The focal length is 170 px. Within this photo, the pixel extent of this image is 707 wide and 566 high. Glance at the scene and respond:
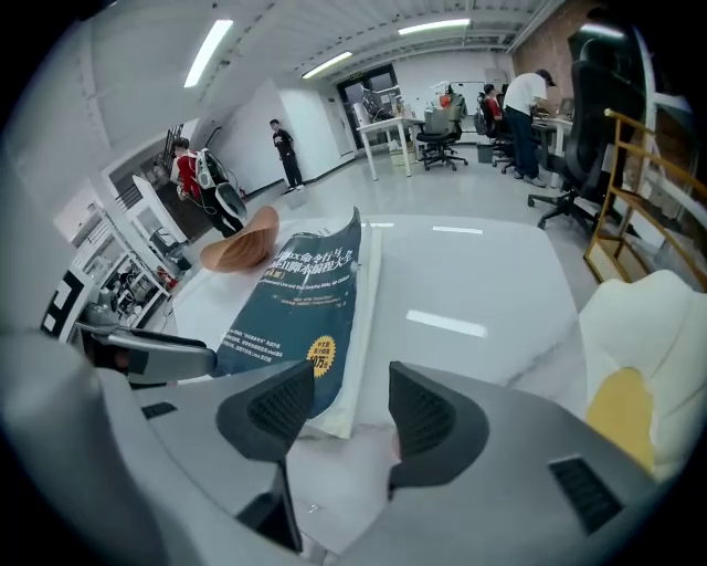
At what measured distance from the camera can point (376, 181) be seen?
6.956 feet

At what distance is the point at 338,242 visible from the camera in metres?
0.237

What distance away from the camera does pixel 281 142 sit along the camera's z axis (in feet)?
9.376

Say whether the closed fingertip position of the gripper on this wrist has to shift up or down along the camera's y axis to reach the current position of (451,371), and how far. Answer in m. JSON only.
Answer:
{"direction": "down", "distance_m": 0.032}

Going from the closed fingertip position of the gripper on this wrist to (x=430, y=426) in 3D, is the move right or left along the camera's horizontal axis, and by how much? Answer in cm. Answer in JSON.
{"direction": "right", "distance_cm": 4.3}

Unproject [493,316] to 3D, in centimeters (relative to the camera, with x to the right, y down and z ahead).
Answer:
(15.7, 4.0, 14.8)

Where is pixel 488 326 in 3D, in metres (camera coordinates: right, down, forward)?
(0.147, 0.049, 0.144)

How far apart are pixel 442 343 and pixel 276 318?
0.593 feet

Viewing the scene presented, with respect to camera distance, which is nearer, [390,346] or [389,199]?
[390,346]

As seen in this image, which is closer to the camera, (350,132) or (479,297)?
(479,297)

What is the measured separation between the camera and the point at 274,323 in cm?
17.4

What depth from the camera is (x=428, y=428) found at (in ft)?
0.187

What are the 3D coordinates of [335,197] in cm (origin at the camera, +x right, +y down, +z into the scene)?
(-20.4, -114.1, 213.6)

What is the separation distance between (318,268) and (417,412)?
191 millimetres

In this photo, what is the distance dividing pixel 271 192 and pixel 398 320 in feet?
15.091

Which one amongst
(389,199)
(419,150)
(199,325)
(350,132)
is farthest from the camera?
(350,132)

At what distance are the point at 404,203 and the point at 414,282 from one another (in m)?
1.433

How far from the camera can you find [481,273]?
0.188m

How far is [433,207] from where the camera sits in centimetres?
122.2

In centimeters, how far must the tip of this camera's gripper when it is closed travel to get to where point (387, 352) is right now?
7.7

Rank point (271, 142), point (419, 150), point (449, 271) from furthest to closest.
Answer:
point (271, 142), point (419, 150), point (449, 271)

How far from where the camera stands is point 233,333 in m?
0.169

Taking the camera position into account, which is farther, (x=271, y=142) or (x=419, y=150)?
(x=271, y=142)

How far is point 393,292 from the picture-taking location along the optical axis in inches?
8.49

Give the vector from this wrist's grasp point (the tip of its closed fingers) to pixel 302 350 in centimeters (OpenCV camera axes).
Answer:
(-3.8, 1.3, 3.9)

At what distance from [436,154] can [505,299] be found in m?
2.970
